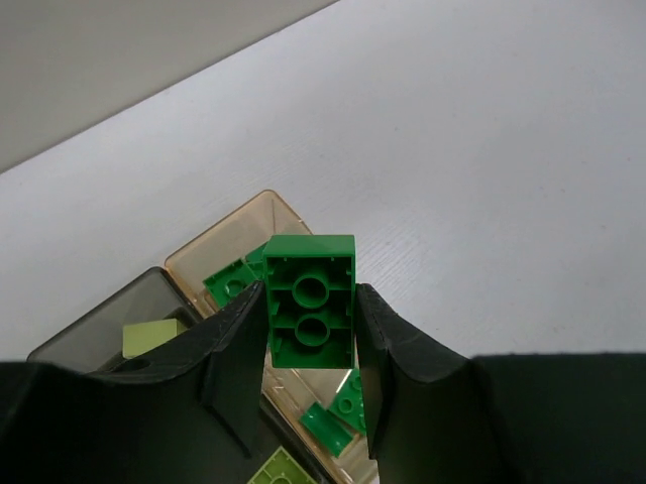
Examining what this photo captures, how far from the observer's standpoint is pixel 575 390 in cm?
3.1

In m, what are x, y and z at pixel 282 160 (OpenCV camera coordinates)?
(-0.037, -0.073, 0.333)

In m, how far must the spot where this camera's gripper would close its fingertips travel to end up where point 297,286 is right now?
0.012

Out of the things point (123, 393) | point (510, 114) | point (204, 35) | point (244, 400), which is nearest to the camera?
point (123, 393)

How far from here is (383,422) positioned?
0.246 feet

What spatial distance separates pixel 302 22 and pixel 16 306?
0.356m

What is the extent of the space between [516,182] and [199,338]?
0.331m

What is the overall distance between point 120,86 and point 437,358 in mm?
350

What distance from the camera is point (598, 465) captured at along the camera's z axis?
0.093 ft

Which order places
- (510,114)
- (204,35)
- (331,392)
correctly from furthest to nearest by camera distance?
(510,114)
(204,35)
(331,392)

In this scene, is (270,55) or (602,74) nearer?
(270,55)

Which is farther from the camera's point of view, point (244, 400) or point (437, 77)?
point (437, 77)

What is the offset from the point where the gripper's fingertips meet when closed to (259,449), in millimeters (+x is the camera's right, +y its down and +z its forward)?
(-35, 110, 96)

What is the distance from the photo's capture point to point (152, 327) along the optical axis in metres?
0.237

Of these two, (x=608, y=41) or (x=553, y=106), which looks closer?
(x=553, y=106)

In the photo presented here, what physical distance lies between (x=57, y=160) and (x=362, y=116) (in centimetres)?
25.9

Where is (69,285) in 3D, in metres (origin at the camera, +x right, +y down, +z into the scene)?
(-0.182, 0.027, 0.277)

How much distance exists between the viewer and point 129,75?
323 mm

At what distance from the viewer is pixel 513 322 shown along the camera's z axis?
0.966 feet

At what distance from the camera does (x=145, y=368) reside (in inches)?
2.84

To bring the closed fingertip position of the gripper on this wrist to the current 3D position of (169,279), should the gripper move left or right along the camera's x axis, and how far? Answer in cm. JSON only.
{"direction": "left", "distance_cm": 8.1}

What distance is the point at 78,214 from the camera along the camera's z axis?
29.8cm

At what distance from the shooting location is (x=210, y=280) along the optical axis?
274 mm

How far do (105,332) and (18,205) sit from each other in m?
0.150

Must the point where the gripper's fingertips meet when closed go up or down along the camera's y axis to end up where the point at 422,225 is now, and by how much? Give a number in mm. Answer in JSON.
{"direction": "up", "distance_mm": 34}

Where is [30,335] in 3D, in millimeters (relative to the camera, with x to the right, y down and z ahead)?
(-197, 59, 261)

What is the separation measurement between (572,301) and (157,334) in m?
0.302
